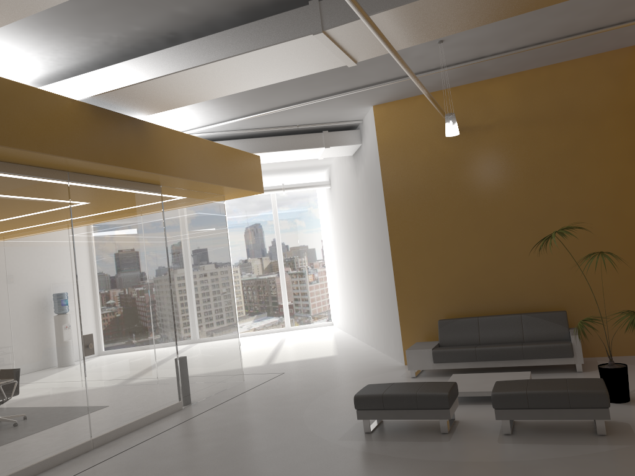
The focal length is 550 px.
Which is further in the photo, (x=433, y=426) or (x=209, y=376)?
(x=209, y=376)

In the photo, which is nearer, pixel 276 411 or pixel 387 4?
pixel 387 4

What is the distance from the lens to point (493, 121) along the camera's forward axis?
28.9 ft

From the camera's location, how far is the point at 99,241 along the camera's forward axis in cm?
692

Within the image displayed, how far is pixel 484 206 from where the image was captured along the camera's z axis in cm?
885

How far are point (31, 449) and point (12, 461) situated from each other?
0.23 metres

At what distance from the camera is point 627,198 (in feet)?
26.4

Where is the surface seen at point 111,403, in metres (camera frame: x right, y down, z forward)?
(-2.53, 2.04, 6.76)

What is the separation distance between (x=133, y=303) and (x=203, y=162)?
2.39 metres

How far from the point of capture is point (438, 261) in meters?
9.12

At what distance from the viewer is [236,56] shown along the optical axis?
5.61 metres

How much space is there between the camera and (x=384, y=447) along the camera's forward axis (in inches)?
209

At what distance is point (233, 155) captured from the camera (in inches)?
365

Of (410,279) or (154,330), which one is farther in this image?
(410,279)

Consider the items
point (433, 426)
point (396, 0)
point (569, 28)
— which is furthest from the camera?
point (569, 28)

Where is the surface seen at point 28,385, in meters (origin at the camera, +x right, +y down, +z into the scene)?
(-3.02, 1.54, 5.74)

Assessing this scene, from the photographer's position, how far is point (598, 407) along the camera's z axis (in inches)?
193

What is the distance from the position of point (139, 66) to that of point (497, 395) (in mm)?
5063

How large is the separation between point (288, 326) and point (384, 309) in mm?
7254

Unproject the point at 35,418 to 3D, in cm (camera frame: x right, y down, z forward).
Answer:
(-296, 190, 577)

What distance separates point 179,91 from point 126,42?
0.76m

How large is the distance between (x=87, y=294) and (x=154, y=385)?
5.54 ft

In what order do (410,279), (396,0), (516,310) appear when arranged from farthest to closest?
(410,279) > (516,310) > (396,0)
